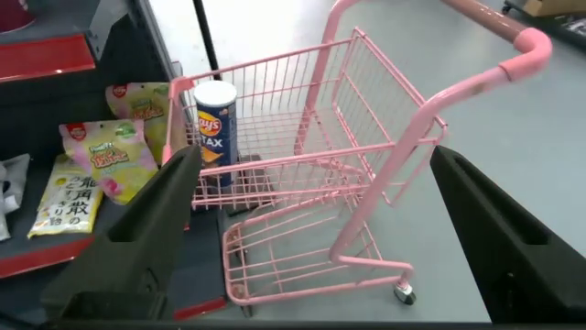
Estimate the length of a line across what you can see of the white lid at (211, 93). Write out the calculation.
Physical span ≈ 6.6 cm
Opposite edges: (193, 93), (236, 93)
Span in pixels = 236 - 193 = 43 px
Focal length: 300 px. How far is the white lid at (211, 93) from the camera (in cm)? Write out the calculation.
Depth = focal length * physical span / span in pixels = 300 * 6.6 / 43 = 46.0 cm
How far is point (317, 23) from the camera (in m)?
2.466
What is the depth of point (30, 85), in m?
0.675
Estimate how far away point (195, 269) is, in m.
0.981
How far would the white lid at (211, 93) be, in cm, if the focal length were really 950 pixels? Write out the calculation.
Depth = focal length * physical span / span in pixels = 950 * 6.6 / 43 = 145.8 cm
